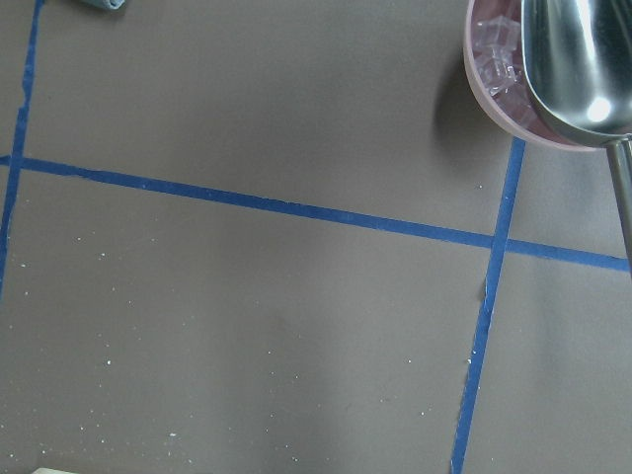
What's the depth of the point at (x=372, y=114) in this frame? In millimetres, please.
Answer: It's about 358 mm away.
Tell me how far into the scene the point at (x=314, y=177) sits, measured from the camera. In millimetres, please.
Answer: The depth is 363 mm.
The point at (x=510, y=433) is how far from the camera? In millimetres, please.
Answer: 358 mm from the camera.
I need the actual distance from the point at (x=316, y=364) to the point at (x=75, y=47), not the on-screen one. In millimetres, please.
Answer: Roughly 326 mm in a straight line.
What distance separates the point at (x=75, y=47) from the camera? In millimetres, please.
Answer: It's roughly 374 mm from the lens.
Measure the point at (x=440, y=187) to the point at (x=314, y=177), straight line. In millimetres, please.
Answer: Roughly 99 mm in a straight line.
